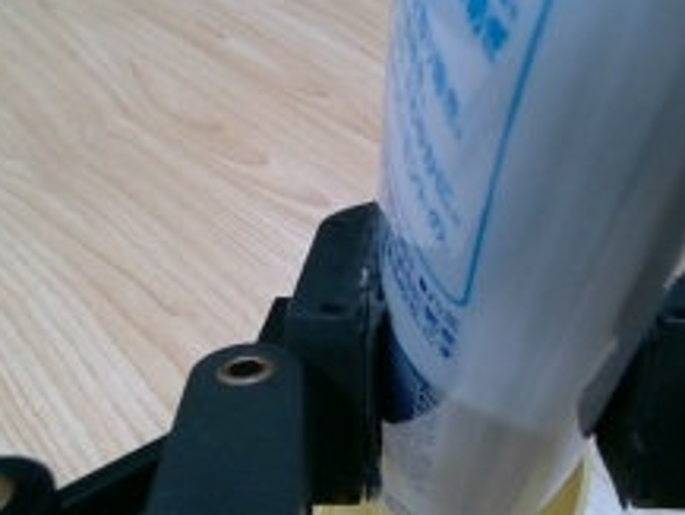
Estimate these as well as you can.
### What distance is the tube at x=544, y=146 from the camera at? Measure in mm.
Its depth is about 50 mm.

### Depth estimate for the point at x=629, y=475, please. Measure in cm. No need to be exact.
I'd say 8 cm.

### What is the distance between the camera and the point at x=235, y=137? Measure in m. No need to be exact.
0.40 m from the camera.

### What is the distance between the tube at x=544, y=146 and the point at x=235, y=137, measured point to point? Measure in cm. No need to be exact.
Around 36 cm, point to point.

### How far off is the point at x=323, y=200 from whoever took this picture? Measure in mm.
About 363 mm from the camera.

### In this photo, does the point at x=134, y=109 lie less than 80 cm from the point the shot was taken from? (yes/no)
Yes.

